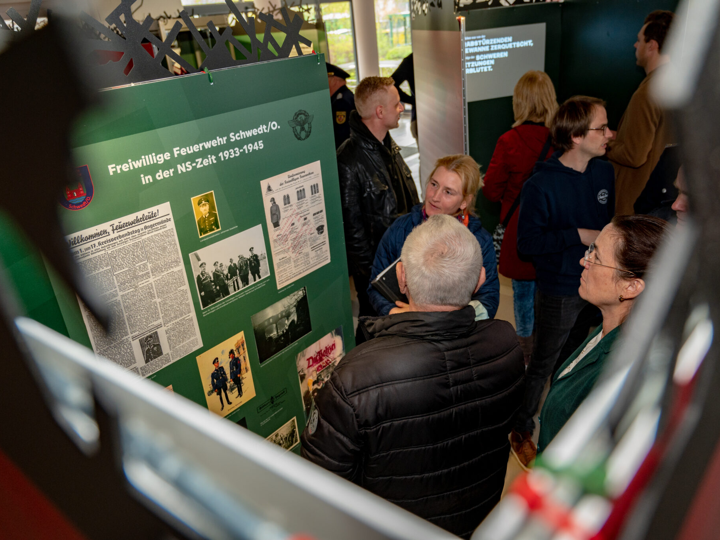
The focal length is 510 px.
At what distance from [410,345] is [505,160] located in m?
2.33

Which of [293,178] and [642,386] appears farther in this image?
[293,178]

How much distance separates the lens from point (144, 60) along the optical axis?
1.53 meters

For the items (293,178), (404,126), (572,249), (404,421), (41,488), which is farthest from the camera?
(404,126)

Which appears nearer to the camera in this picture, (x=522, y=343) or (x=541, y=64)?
(x=522, y=343)

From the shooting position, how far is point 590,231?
8.29 ft

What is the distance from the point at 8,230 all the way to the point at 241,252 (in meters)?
1.38

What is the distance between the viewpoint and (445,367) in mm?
1446

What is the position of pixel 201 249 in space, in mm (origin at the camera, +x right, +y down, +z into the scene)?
(-565, -72, 1822)

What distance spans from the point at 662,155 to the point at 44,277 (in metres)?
3.03

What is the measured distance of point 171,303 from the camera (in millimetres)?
1770

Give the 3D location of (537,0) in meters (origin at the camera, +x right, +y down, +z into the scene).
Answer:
(1.65, -2.50, 4.68)

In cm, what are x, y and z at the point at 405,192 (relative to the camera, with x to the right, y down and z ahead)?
(30, -51, 335)

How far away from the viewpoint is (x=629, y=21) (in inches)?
167

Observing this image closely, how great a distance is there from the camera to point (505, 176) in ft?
11.4

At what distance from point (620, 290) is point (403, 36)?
34.5 ft

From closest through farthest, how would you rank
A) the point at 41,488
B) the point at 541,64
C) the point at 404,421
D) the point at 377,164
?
the point at 41,488, the point at 404,421, the point at 377,164, the point at 541,64

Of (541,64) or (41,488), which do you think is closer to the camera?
(41,488)

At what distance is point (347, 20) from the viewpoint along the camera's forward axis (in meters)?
7.99

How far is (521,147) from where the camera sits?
132 inches

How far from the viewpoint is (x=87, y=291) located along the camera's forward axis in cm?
145

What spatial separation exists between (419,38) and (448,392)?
4005 mm

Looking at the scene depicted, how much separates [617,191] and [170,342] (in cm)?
352
